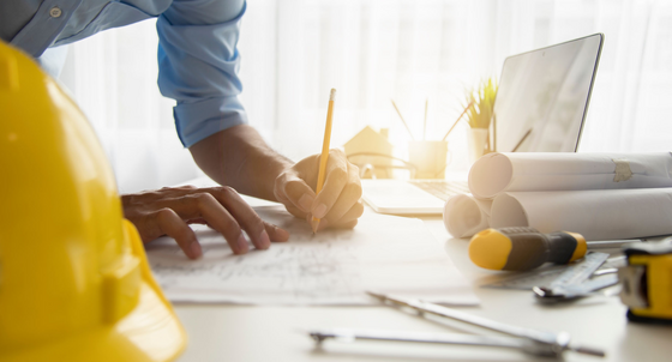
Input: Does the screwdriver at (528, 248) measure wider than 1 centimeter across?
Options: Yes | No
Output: Yes
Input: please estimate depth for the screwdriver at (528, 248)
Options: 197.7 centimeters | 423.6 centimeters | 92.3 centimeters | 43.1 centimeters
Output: 43.1 centimeters
